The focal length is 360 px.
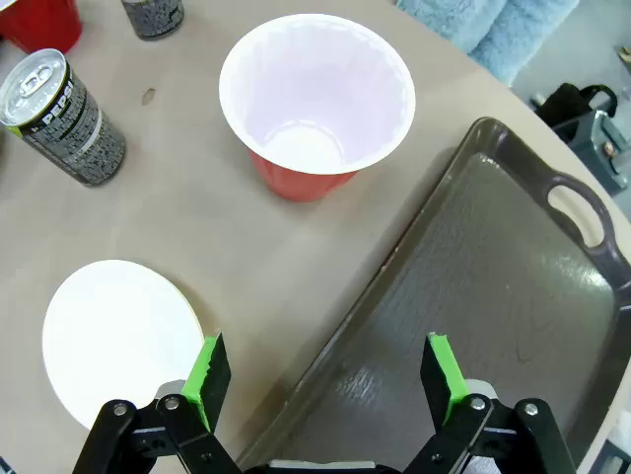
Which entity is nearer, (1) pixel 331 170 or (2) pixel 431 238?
(1) pixel 331 170

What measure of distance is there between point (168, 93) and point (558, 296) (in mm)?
386

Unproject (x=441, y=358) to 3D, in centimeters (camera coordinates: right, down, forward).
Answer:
(4.3, 3.9, 11.4)

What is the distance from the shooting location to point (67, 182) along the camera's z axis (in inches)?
9.56

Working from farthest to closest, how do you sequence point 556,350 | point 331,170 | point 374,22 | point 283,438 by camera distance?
point 374,22
point 556,350
point 283,438
point 331,170

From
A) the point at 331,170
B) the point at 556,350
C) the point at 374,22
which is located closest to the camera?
the point at 331,170

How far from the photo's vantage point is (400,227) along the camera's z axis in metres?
0.269

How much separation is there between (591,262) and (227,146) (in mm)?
357

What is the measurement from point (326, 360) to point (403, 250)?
94 mm

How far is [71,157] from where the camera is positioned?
187mm

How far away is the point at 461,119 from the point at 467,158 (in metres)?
0.041

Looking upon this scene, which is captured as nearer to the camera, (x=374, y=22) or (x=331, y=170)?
(x=331, y=170)

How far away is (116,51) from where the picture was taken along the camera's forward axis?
26.6 cm

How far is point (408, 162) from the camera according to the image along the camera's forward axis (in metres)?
0.278

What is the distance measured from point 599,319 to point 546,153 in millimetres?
178

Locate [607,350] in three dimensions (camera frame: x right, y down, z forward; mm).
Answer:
(299, 108, 267)

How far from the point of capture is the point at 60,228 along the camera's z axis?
23.6 centimetres

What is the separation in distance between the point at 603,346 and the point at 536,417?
30.3 centimetres

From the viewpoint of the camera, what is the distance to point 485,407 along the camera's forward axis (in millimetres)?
88

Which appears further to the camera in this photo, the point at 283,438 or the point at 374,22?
the point at 374,22

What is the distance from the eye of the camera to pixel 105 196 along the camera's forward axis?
0.245 metres

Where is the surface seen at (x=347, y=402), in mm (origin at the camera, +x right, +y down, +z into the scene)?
(22, 112, 237)

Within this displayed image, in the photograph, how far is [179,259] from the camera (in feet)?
0.804
